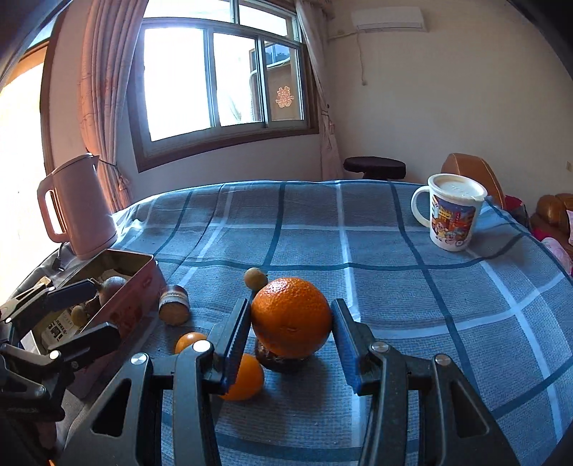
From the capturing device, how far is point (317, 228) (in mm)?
357

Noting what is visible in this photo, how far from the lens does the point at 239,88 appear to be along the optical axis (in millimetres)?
1393

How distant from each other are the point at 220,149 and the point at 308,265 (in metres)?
1.373

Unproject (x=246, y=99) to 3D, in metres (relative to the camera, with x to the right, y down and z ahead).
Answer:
(-0.351, -1.204, 1.487)

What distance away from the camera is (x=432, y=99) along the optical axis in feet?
4.748

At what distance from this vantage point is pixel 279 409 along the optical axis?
0.413 feet

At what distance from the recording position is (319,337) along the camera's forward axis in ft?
0.337

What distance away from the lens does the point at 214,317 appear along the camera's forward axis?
0.686 ft

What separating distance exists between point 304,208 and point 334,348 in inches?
10.28

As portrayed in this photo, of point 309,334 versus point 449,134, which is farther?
point 449,134

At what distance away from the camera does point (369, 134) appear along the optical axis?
6.863 feet

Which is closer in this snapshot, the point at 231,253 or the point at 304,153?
the point at 231,253

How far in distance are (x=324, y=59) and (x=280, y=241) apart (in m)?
2.403

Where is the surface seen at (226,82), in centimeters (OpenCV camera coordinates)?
(-47.5, -124.4, 127.9)

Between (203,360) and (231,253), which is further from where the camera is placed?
(231,253)

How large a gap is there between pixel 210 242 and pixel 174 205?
174 millimetres

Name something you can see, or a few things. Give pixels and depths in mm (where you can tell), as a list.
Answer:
- window (222, 75)
- small oranges (243, 376): 125 mm

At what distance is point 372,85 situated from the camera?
69.41 inches
